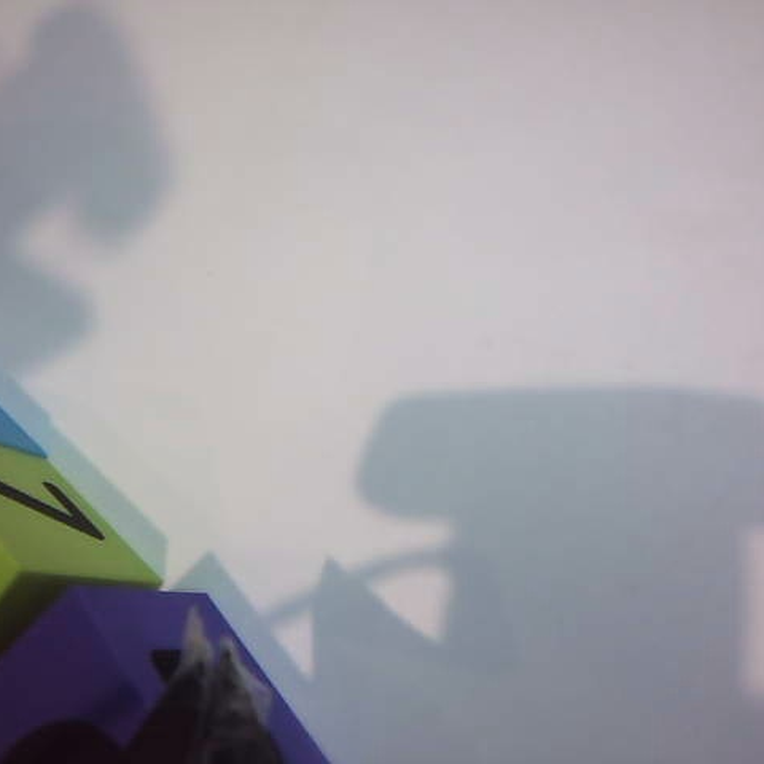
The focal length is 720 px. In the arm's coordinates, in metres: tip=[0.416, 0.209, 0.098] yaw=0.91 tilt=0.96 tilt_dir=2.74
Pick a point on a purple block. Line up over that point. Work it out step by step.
Purple block: at (78, 685)
Where the gripper would land: (343, 661)
Offset right in the image: about -0.029 m
Offset up in the image: about -0.004 m
Image right, in the arm's axes = (cos(yaw), sin(yaw)) = (cos(0.91), sin(0.91)) = (0.614, 0.790)
Image up, in the arm's axes = (-sin(yaw), cos(yaw)) = (-0.790, 0.614)
Move = offset right * image right + offset up * image up = -0.029 * (0.614, 0.790) + (-0.004) * (-0.790, 0.614) = (-0.015, -0.025) m
Goal = tip + move = (0.416, 0.209) + (-0.015, -0.025) = (0.401, 0.184) m
Distance to move = sqrt((-0.015)^2 + (-0.025)^2) = 0.029 m
Lined up before moving (within 0.02 m)? 0.029 >= 0.02, so no
